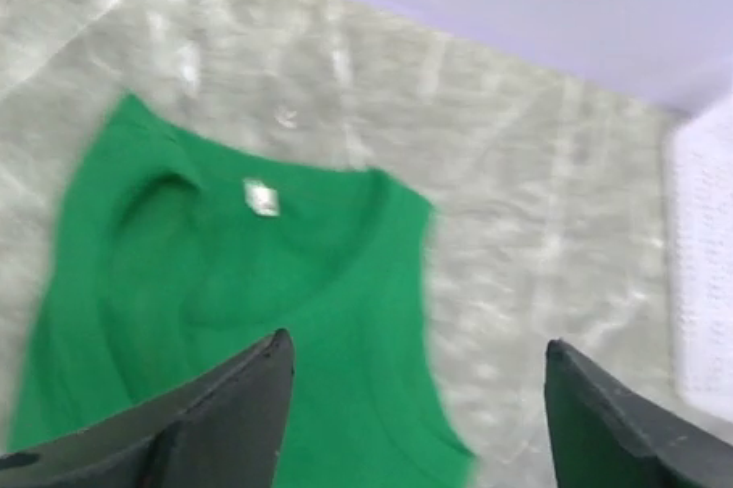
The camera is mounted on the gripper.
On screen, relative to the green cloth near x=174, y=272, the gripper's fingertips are lower.
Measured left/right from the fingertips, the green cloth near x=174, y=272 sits 136 millimetres left.
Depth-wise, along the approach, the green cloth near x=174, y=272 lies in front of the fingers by 128 millimetres.
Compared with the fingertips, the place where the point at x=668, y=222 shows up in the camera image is higher.
